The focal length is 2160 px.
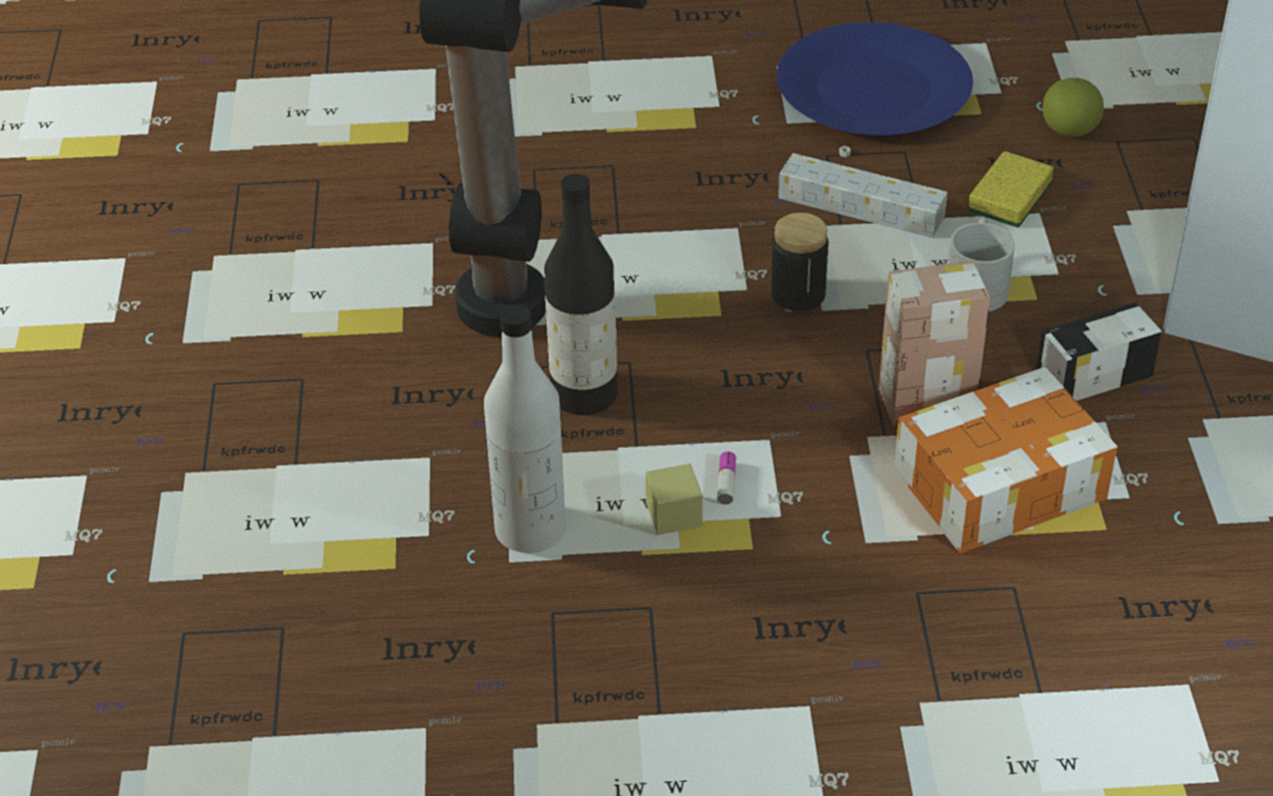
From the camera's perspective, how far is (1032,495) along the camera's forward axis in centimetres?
226.8

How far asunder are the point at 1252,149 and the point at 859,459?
0.54 m

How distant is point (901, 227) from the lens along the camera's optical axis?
8.773 ft

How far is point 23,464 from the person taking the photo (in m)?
2.40

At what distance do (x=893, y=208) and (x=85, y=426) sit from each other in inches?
39.39

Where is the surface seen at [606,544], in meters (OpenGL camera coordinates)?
(-0.032, -0.156, -2.296)

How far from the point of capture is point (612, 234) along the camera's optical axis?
2.68m

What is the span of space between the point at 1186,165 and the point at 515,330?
1.08 m

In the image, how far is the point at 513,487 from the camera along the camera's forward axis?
7.294 feet

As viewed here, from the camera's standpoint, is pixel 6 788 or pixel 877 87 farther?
pixel 877 87

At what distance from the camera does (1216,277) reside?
244.8cm

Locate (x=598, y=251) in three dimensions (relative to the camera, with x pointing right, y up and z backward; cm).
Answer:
(-4.1, 15.7, -231.4)

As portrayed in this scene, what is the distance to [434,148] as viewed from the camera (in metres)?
2.82

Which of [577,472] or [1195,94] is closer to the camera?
[577,472]

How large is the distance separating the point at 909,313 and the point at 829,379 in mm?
198

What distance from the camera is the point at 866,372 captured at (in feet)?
8.16

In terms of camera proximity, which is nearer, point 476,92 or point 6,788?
point 6,788
